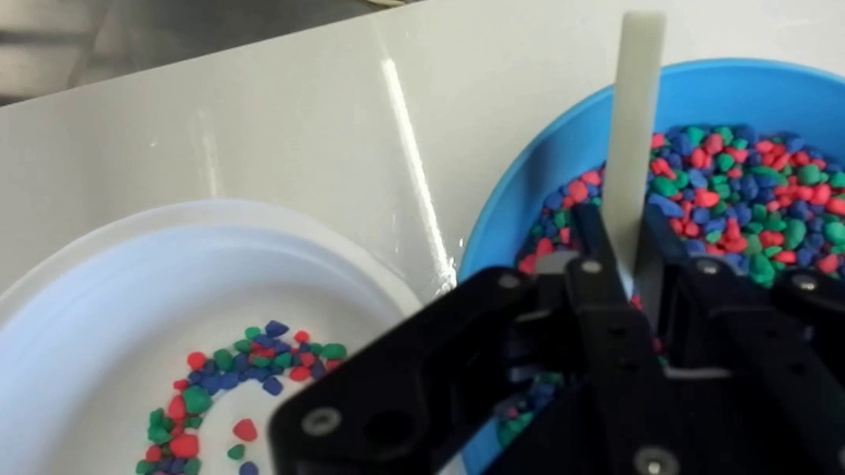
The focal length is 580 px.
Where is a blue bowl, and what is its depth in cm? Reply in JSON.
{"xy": [790, 85], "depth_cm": 18.7}
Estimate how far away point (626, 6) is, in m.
0.266
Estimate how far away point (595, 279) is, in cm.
12.3
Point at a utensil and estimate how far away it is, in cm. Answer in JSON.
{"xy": [635, 111], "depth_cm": 15.3}
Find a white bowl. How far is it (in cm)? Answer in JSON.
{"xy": [238, 219], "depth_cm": 18.1}
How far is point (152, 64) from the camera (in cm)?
44.4
